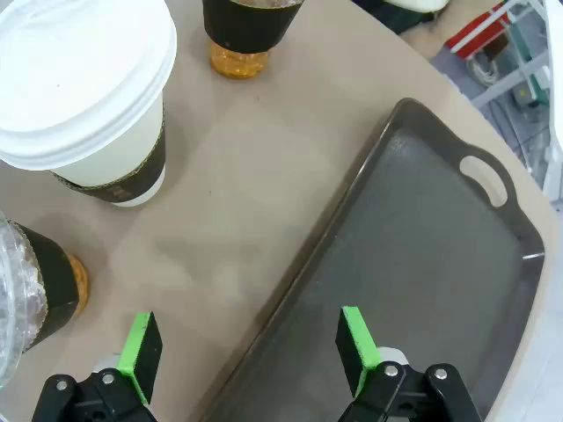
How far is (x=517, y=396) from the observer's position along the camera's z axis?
31.0cm

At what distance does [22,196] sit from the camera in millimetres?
207

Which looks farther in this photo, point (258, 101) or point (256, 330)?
point (258, 101)

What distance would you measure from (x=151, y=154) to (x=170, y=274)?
11.1 centimetres

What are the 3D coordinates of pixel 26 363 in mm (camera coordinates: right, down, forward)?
(-216, 122, 186)

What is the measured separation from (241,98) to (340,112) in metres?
0.10

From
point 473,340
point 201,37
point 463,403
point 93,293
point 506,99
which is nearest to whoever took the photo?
point 463,403

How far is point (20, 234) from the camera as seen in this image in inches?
4.71

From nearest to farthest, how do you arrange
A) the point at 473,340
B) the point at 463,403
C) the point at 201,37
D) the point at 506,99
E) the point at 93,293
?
the point at 463,403, the point at 93,293, the point at 201,37, the point at 473,340, the point at 506,99

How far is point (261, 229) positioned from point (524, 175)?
0.39 meters

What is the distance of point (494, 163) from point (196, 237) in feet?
1.05

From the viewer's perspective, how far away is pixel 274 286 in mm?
251

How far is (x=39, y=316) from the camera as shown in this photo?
0.371 feet

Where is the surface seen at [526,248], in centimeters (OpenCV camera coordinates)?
(32.6, 3.7, 33.2)

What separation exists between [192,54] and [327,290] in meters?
0.25

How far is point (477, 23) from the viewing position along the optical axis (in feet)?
4.72

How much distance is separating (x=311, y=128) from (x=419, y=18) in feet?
1.19

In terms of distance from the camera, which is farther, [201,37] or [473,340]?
[473,340]

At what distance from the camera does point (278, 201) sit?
0.26 m

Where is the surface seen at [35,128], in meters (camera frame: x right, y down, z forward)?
(-0.076, -0.028, 0.074)

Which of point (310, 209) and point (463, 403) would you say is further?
point (310, 209)

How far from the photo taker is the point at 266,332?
221 mm

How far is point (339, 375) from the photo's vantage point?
249mm
